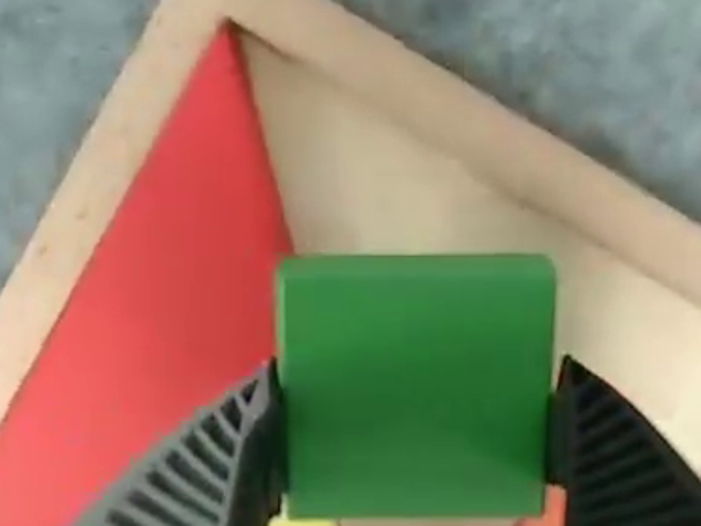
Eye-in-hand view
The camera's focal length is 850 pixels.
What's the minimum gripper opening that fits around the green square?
About 3.7 cm
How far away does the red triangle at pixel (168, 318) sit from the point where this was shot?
About 13.2 cm
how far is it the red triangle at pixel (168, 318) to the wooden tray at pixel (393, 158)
About 4.3 cm
